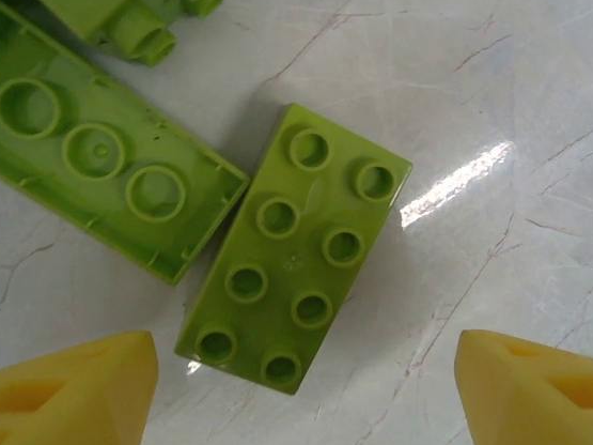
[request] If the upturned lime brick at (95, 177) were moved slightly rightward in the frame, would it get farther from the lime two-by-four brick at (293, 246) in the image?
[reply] No
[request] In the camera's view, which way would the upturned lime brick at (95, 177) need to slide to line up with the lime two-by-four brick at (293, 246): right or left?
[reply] Right
